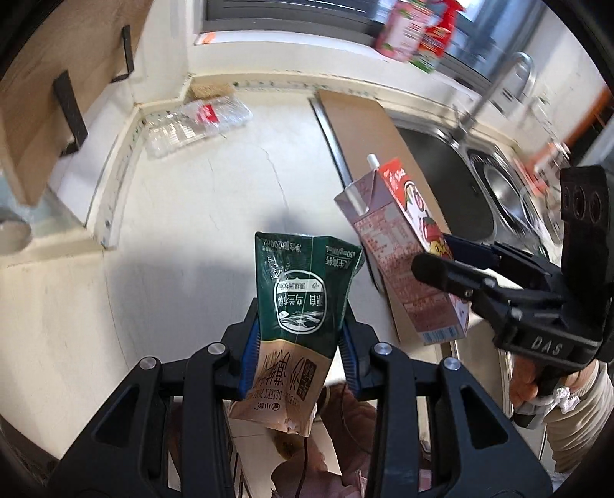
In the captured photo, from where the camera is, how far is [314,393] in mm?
95

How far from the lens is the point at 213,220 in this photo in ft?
0.910

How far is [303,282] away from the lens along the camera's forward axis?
3.89 inches

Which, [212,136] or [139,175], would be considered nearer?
[139,175]

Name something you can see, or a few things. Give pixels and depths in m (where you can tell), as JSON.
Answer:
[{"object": "red label", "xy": [200, 118], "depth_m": 0.325}, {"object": "steel sink", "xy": [499, 184], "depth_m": 0.567}, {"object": "strawberry carton", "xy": [403, 252]}]

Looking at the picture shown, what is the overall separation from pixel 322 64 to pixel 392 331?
1.744 ft

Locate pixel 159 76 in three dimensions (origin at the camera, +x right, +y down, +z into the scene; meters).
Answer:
(-0.234, -0.274, 0.264)

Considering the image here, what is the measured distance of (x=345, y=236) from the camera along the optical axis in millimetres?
306

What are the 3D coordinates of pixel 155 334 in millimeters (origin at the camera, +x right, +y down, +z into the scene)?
(-156, 98, 204)

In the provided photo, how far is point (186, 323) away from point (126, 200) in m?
0.195

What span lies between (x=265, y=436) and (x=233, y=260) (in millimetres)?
898

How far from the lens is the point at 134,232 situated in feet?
0.809

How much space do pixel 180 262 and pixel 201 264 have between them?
0.026 m

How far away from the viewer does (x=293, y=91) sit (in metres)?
0.448

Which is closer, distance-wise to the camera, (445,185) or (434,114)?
(445,185)

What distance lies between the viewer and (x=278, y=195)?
314mm

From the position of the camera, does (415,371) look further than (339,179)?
No

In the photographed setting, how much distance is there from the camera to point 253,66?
387 millimetres
